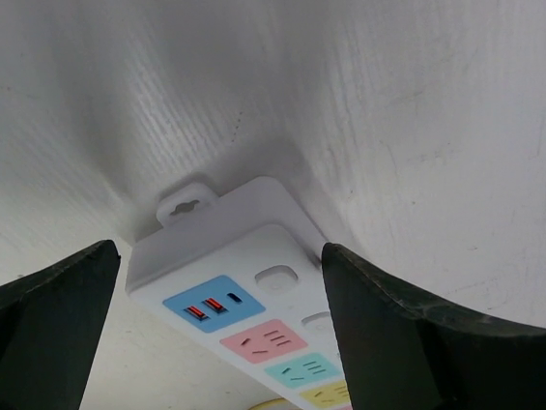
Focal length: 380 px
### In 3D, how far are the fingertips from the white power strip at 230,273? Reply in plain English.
The white power strip at 230,273 sits 1.3 centimeters from the gripper's fingertips.

